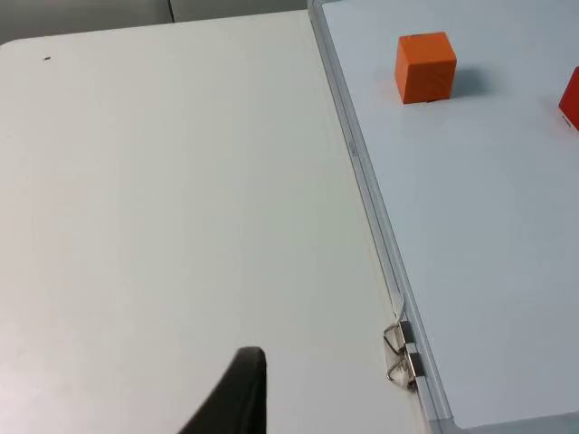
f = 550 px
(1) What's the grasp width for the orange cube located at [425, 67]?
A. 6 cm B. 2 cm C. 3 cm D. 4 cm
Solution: A.
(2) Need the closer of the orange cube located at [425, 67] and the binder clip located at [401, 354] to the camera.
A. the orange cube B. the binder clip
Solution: B.
